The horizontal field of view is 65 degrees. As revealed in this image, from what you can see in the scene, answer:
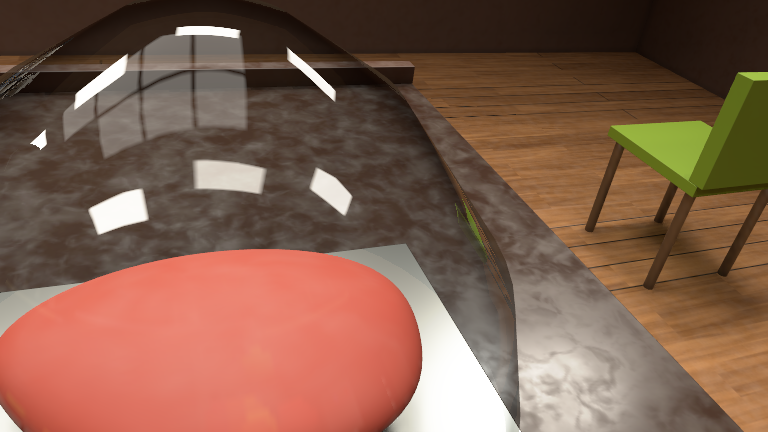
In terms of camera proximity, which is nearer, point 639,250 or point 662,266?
point 662,266

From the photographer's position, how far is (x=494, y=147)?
2.99 meters

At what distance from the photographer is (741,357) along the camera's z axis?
1923mm

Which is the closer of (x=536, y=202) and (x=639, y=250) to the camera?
(x=639, y=250)

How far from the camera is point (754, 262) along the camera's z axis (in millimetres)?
2392

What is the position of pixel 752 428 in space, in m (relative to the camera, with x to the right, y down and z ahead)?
(1.032, 0.595, 1.685)

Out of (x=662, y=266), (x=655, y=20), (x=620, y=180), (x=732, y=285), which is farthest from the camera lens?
(x=655, y=20)

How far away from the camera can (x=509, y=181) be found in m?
2.72

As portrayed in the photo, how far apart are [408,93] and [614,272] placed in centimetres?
132.8

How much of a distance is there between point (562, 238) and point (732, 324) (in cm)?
64.7

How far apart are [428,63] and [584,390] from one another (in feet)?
11.43

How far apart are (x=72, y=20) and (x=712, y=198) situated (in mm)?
3393

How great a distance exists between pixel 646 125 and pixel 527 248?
1.66 meters

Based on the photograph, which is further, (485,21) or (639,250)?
(485,21)

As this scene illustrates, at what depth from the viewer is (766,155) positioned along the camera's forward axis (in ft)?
6.18

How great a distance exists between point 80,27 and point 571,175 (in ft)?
8.91

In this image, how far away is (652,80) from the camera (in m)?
4.15

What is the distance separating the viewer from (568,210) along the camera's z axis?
2.56 metres

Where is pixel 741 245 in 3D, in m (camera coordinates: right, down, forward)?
(1.309, 0.108, 2.204)

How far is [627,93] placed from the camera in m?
3.87

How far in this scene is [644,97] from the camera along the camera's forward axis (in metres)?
3.85

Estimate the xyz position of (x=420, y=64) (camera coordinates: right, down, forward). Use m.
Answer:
(0.236, -0.978, 3.885)

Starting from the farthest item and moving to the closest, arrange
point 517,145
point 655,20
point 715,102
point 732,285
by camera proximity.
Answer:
point 655,20 > point 715,102 > point 517,145 > point 732,285
